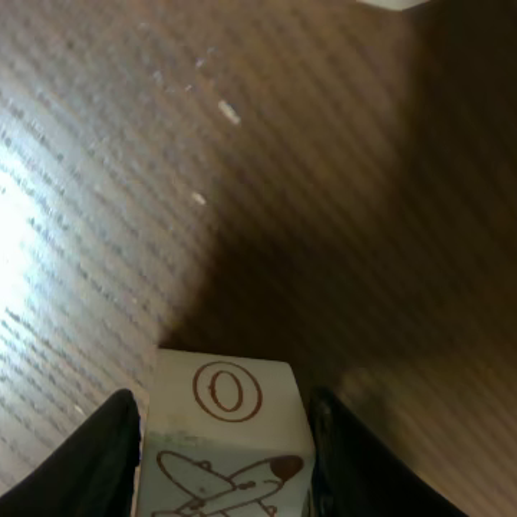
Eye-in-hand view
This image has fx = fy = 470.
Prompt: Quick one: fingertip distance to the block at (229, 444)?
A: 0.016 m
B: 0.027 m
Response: A

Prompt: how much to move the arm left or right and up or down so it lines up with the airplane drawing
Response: 0.003 m right; 0.000 m down

